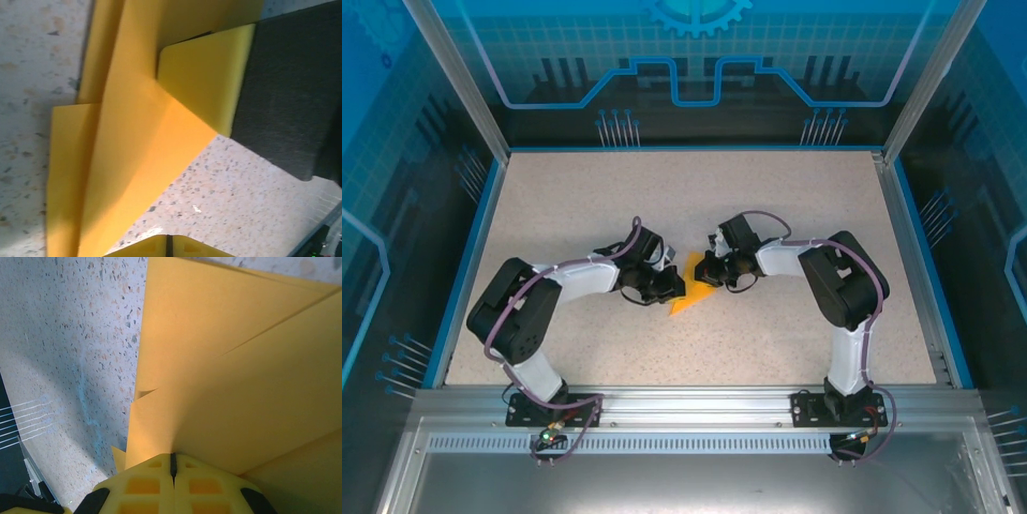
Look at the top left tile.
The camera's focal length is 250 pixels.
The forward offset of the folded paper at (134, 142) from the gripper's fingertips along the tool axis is 31 millimeters.
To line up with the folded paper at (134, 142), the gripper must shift left.
